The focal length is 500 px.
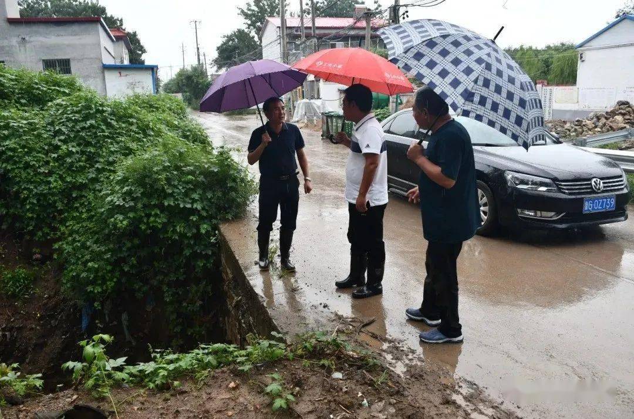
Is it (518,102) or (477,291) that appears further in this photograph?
(477,291)

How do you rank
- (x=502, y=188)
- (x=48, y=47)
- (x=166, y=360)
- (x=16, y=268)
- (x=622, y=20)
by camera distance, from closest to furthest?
(x=166, y=360), (x=502, y=188), (x=16, y=268), (x=622, y=20), (x=48, y=47)

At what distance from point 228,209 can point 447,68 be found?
3.86 meters

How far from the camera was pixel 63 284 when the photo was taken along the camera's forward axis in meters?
6.52

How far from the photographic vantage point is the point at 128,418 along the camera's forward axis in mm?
2865

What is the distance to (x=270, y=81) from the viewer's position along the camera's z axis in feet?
15.9

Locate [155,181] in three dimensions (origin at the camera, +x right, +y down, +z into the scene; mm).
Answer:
(-1993, -351, 6102)

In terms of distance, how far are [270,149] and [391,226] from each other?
2.90m

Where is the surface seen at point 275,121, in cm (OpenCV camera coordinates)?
(-38, -80, 451)

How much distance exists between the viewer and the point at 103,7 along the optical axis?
187ft

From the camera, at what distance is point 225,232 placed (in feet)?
19.3

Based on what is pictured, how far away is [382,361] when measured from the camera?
3.28 metres

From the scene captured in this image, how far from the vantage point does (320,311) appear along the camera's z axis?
408cm

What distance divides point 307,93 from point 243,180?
34.9 meters

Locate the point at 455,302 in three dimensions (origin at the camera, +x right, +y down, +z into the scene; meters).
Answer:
(0.99, 0.66, 3.54)

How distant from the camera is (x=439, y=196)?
3432mm

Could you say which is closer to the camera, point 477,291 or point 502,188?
point 477,291

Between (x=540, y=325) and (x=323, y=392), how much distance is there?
2.04 m

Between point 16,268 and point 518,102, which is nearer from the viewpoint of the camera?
point 518,102

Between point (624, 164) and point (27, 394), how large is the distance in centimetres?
932

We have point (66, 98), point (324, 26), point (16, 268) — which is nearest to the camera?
point (16, 268)

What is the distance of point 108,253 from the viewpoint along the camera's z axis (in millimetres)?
5980

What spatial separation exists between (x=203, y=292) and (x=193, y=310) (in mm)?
240
